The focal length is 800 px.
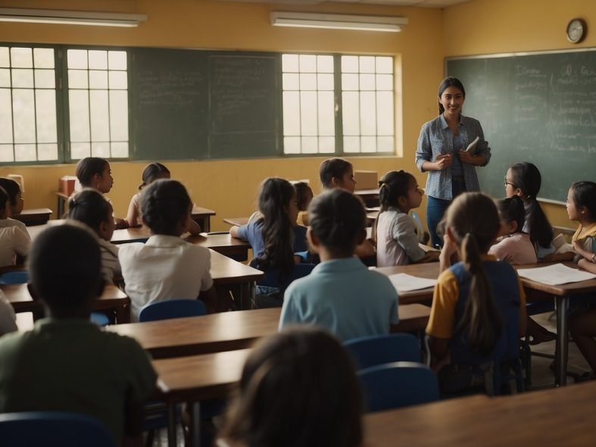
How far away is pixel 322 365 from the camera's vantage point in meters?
1.08

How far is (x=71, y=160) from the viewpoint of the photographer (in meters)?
7.53

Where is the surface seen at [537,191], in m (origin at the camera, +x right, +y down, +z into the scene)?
(1.34, -0.18, 4.44)

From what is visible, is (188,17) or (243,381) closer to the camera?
(243,381)

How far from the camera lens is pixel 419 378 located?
1990 mm

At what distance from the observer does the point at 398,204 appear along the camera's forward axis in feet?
13.4

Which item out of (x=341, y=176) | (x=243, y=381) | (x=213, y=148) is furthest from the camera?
(x=213, y=148)

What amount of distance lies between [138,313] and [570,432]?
1.96 m

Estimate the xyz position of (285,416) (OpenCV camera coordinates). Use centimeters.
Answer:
(-2, 26, 106)

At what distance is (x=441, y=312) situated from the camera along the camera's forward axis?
2732mm

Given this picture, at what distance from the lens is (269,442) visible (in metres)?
1.08

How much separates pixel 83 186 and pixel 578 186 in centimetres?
320

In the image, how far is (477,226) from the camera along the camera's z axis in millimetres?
2765

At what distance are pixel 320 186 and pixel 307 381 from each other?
7563 millimetres

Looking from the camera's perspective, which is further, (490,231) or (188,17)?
(188,17)

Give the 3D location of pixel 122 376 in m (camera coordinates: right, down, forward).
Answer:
(-0.41, 0.36, 1.89)

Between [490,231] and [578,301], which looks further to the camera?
[578,301]

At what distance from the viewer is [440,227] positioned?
3096 mm

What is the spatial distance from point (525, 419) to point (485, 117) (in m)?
6.57

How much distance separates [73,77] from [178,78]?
3.19ft

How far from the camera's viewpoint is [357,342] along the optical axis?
7.15 feet

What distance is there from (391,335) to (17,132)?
595 centimetres

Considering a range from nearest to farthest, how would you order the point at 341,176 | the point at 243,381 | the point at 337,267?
the point at 243,381
the point at 337,267
the point at 341,176
